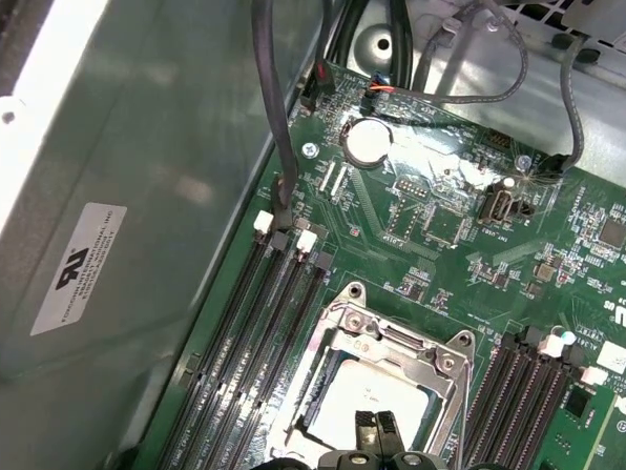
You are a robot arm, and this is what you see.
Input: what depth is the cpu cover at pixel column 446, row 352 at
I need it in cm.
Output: 18.8 cm
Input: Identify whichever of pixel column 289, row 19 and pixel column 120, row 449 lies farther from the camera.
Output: pixel column 120, row 449
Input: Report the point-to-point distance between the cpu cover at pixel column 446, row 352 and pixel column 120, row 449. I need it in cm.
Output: 15.6 cm
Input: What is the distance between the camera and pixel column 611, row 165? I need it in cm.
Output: 20.6 cm
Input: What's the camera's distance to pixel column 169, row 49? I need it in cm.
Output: 8.8 cm
